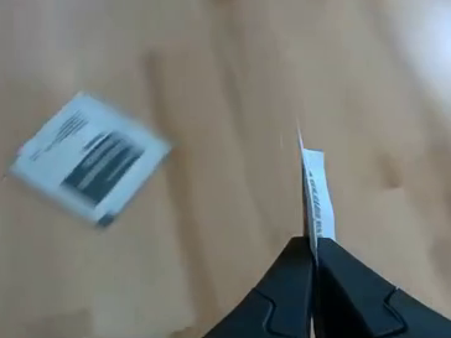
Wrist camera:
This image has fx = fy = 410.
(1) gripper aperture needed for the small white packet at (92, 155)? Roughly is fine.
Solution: About 57 millimeters across.
